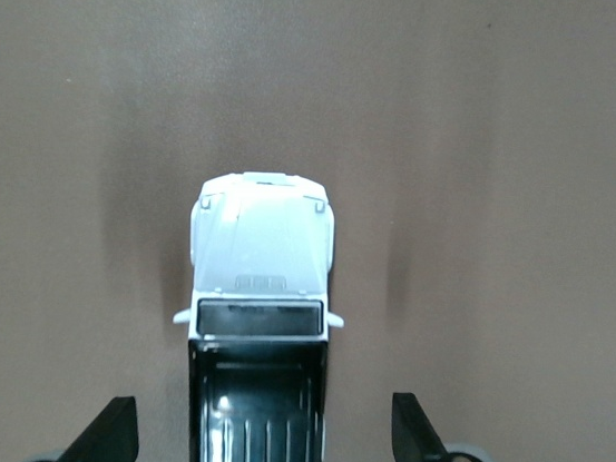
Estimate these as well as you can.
1. whats closer to the camera the spot at pixel <10, 216> or the spot at pixel <256, 431>
Use a full sentence.
Depth-wise, of the spot at pixel <10, 216> and the spot at pixel <256, 431>, the nearer is the spot at pixel <256, 431>.
2. whats closer to the camera the spot at pixel <424, 127> or the spot at pixel <289, 194>
Use a full sentence.
Depth-wise, of the spot at pixel <424, 127> and the spot at pixel <289, 194>, the nearer is the spot at pixel <289, 194>.
3. How far away does the spot at pixel <126, 127> sit from the point where this was shot? Use a full sentence.
In camera coordinates, the spot at pixel <126, 127> has a depth of 168mm.
4. What distance separates the spot at pixel <64, 72> from the camera? Use a full sentence.
The spot at pixel <64, 72> sits 163mm from the camera.
